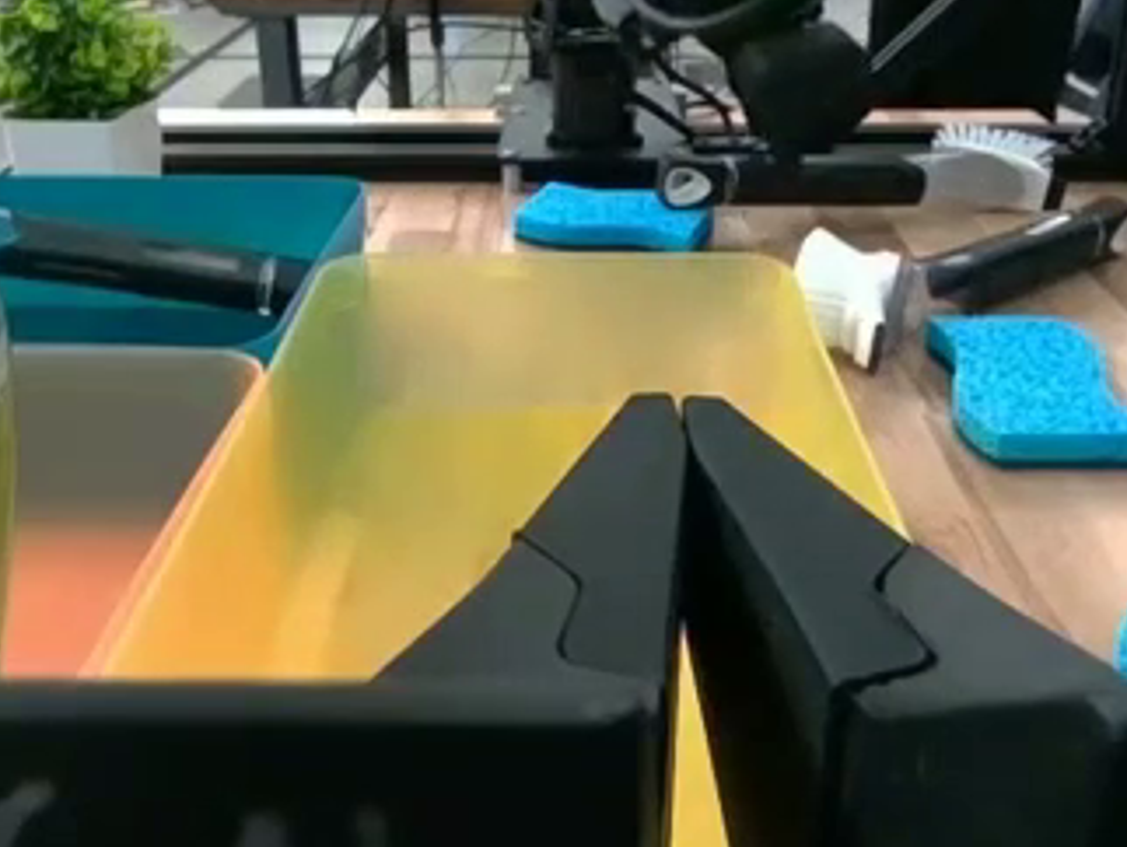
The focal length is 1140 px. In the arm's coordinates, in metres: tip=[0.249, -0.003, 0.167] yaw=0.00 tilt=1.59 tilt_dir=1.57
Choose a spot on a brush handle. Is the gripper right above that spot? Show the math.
Brush handle: at (57, 253)
Where the gripper would land: below the picture
Error right in the picture ≈ -0.234 m
Error up in the picture ≈ 0.352 m
Picture right, in the arm's axes = (cos(yaw), sin(yaw)) = (cos(0.00), sin(0.00)) = (1.000, 0.000)
Picture up, in the arm's axes = (-sin(yaw), cos(yaw)) = (0.000, 1.000)
Move = error right × picture right + error up × picture up = -0.234 × (1.000, 0.000) + 0.352 × (0.000, 1.000) = (-0.234, 0.352) m
Target = tip + move = (0.249, -0.003) + (-0.234, 0.352) = (0.015, 0.349) m
Length of the move = √((-0.234)² + 0.352²) = 0.423 m
Lined up (within 0.02 m)? 0.423 ≥ 0.02, so no
